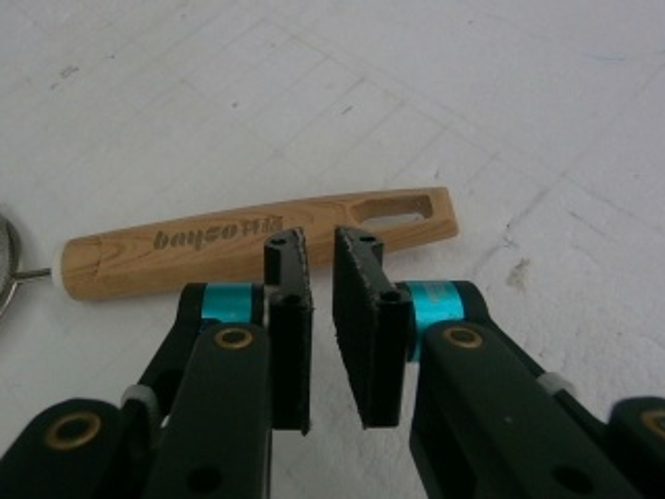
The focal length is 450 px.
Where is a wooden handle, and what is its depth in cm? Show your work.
Pixel: (202, 248)
Endpoints: (60, 274), (452, 212)
Size in pixels = sqrt((452 - 60)^2 + (274 - 212)^2) = 397 px
True size: about 11.7 cm
Depth = focal length * true size / size in pixels = 450 * 11.7 / 397 = 13.3 cm
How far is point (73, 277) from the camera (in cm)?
13.6
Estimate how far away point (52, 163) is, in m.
0.180
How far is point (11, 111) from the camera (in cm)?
19.7
